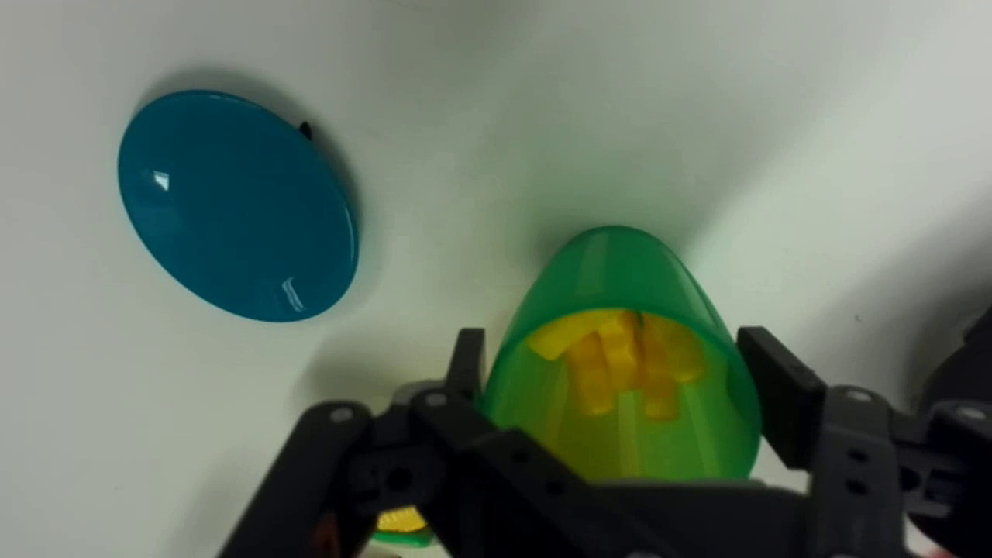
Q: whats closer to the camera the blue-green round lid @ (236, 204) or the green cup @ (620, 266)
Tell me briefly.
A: The green cup, it seems.
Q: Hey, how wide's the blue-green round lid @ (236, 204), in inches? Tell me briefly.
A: 3.8 inches or so.
